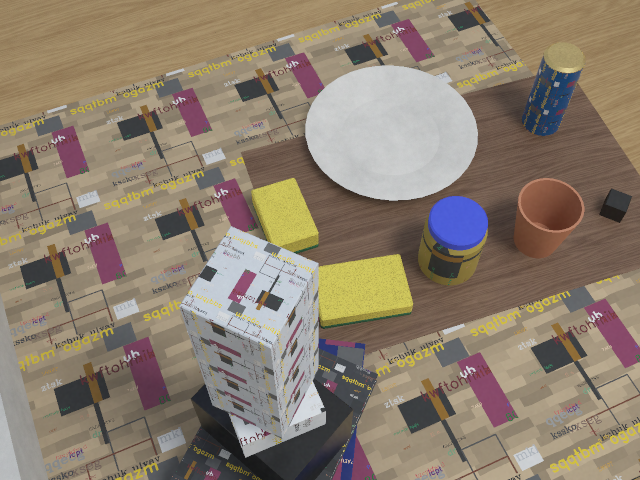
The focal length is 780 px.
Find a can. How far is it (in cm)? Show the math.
Location: (553, 88)
Opposite edges: (537, 135), (569, 43)
Size in pixels = sqrt((569 - 537)^2 + (135 - 43)^2) = 97 px
Actual size: about 13.7 cm
Depth = focal length * actual size / size in pixels = 780 * 13.7 / 97 = 110.2 cm
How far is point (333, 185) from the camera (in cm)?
105.3
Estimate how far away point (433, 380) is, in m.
0.910
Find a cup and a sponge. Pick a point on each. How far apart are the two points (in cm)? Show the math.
Cup: at (546, 212), depth: about 100.0 cm
Sponge: at (285, 216), depth: about 98.6 cm
Difference in the image plane: about 33.3 cm
Depth difference = 100.0 - 98.6 = 1.4 cm
Distance = sqrt(difference in the image plane^2 + depth difference^2) = sqrt(33.3^2 + 1.4^2) = 33.3 cm
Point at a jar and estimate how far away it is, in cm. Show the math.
Location: (452, 240)
Opposite edges: (438, 282), (466, 198)
Size in pixels = sqrt((466 - 438)^2 + (282 - 198)^2) = 89 px
Actual size: about 11.1 cm
Depth = focal length * actual size / size in pixels = 780 * 11.1 / 89 = 97.3 cm
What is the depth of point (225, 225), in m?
1.020
